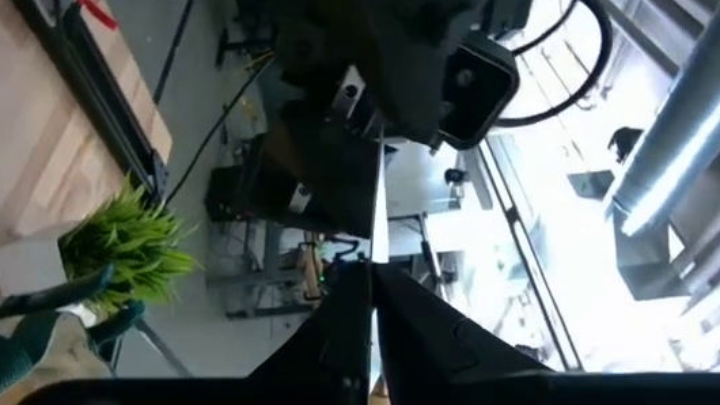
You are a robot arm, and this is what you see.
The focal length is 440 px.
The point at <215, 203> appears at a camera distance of 3.41 m.
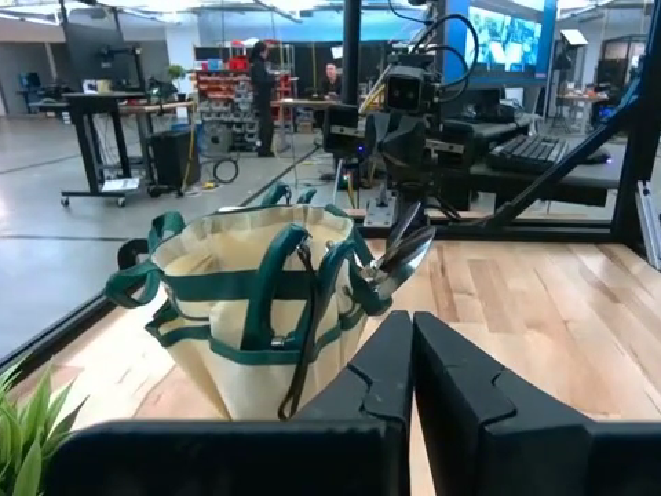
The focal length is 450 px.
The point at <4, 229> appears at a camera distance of 2.91 m.
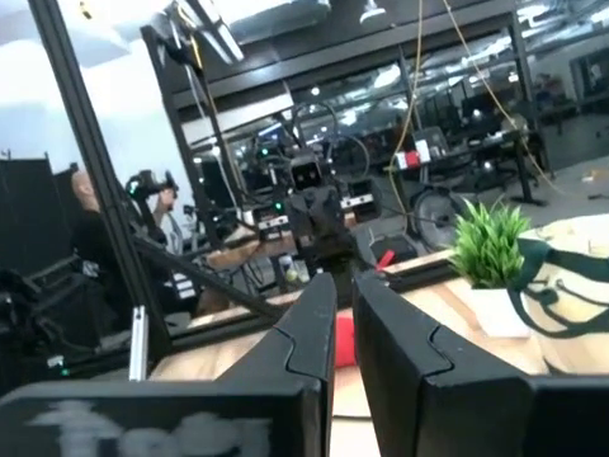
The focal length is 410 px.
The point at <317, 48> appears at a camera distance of 4.28 m.
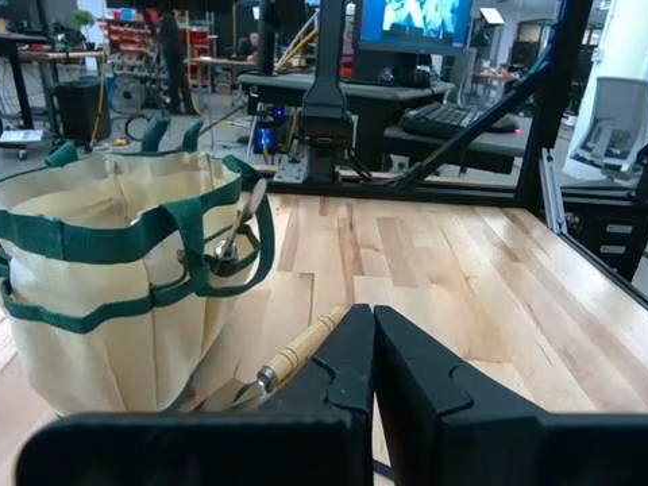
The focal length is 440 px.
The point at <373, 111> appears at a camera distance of 1.04 m.
